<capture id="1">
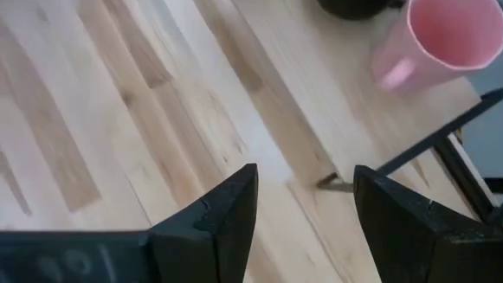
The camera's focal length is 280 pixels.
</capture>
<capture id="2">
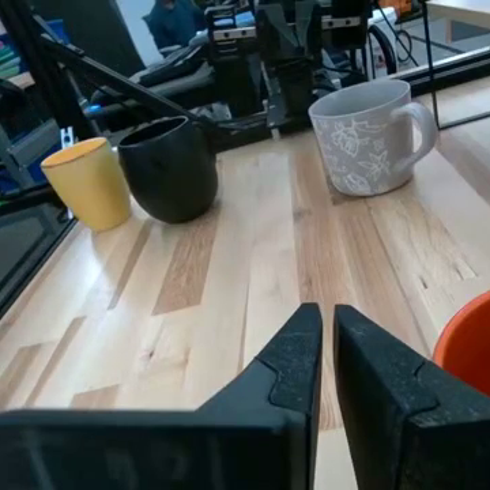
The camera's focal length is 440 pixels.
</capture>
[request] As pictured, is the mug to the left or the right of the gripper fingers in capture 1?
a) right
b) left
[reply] a) right
